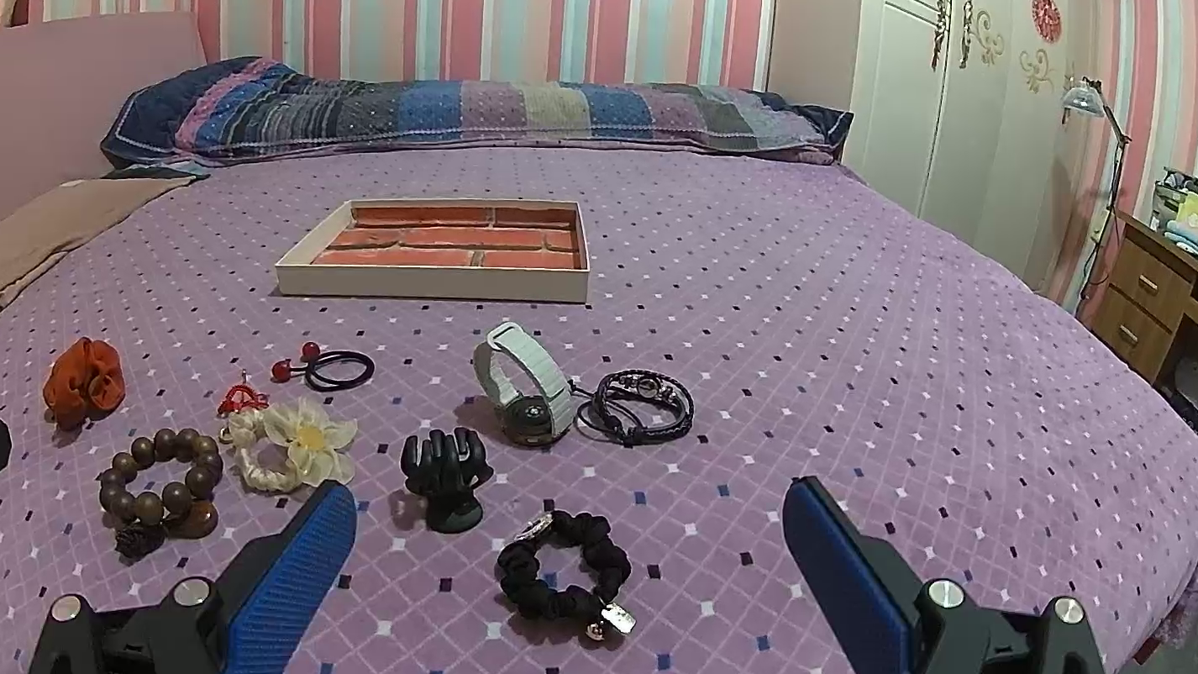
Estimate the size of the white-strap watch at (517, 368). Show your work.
Physical size ≈ 8.3 cm
Endpoints: (496, 327), (554, 440)
Size in the image = sqrt((554 - 496)^2 + (440 - 327)^2) = 127 px
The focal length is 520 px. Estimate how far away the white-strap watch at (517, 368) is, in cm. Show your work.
Distance from the camera = focal length * physical size / size in the image = 520 * 8.3 / 127 = 34.0 cm
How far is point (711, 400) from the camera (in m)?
0.387
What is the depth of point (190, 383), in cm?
35.2
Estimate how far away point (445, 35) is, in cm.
164.4
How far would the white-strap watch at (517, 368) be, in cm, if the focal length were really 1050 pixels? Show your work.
Distance from the camera = focal length * physical size / size in the image = 1050 * 8.3 / 127 = 68.6 cm
